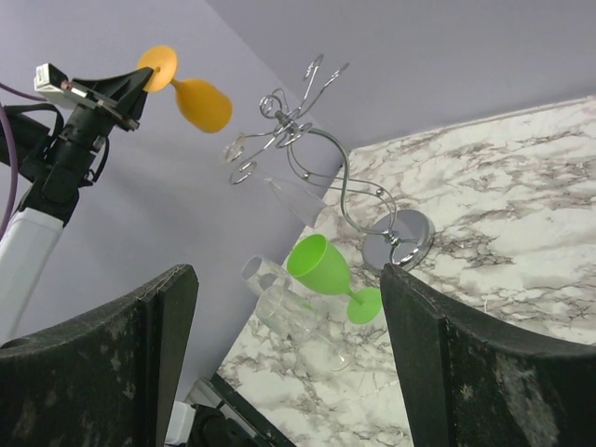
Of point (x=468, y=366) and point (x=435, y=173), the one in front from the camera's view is point (x=468, y=366).
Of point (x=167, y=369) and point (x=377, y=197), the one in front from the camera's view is point (x=167, y=369).
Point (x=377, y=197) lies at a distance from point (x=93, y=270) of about 24.3 inches.
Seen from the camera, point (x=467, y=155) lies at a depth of 28.3 inches.
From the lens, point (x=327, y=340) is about 26.4 inches away.
